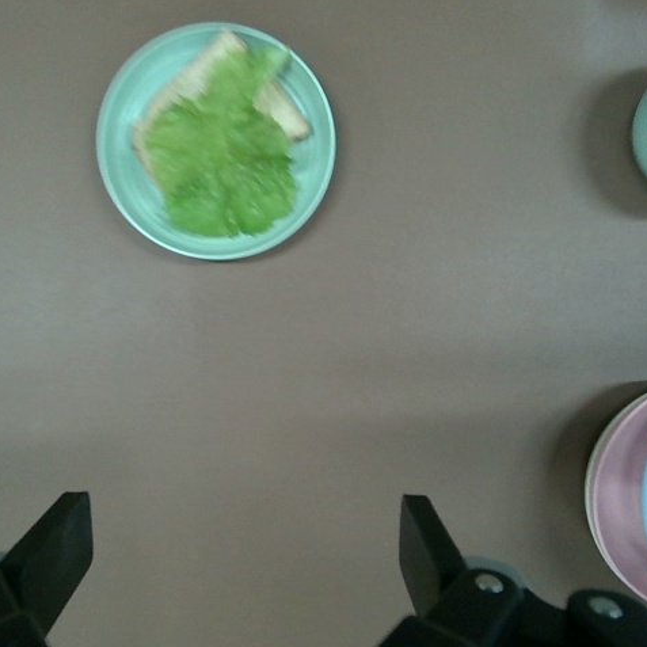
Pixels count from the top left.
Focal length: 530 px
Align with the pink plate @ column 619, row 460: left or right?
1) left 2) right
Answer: 2
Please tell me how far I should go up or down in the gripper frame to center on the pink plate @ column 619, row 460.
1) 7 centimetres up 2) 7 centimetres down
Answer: 2
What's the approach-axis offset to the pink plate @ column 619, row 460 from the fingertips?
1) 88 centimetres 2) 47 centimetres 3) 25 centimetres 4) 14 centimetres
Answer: 3
